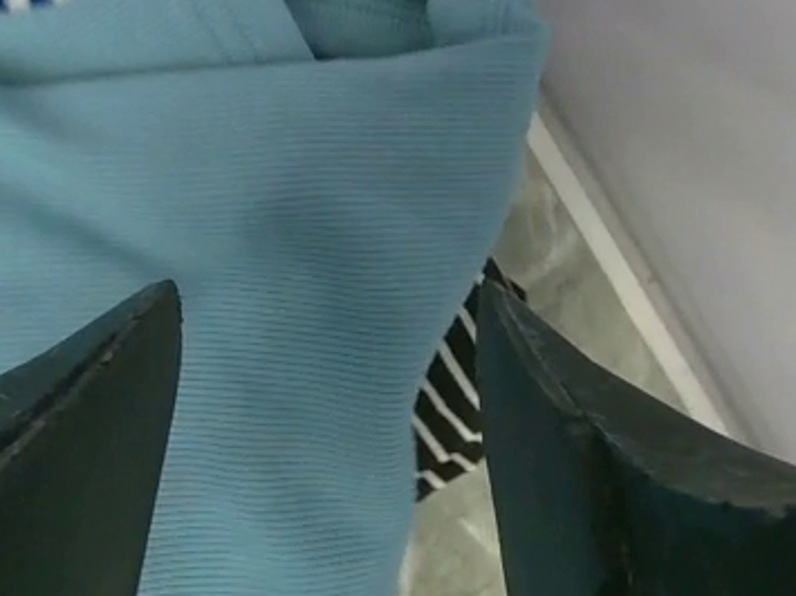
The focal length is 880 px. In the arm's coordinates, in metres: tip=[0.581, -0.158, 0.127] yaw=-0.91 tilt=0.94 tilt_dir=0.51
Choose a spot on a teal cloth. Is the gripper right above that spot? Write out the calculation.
Teal cloth: at (72, 247)
Spot straight below the gripper: (298, 294)
Offset right in the image ≈ -0.046 m
Offset up in the image ≈ 0.009 m
Image right, in the arm's axes = (cos(yaw), sin(yaw)) = (cos(-0.91), sin(-0.91)) = (0.614, -0.790)
Image up, in the arm's axes = (-sin(yaw), cos(yaw)) = (0.790, 0.614)
Move = offset right · image right + offset up · image up = -0.046 · (0.614, -0.790) + 0.009 · (0.790, 0.614) = (-0.021, 0.042) m
Target = tip + move = (0.581, -0.158) + (-0.021, 0.042) = (0.560, -0.116) m
Distance to move = √((-0.021)² + 0.042²) = 0.047 m
Lined up (within 0.02 m)? 0.047 ≥ 0.02, so no
